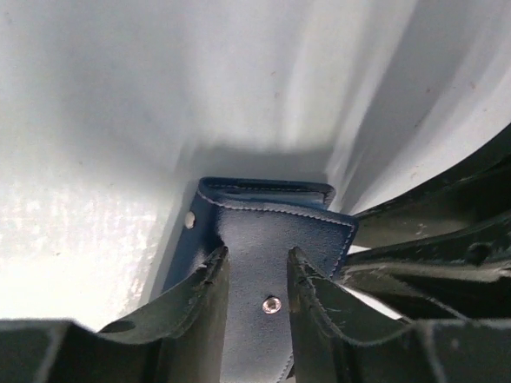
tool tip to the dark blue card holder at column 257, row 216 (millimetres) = 16
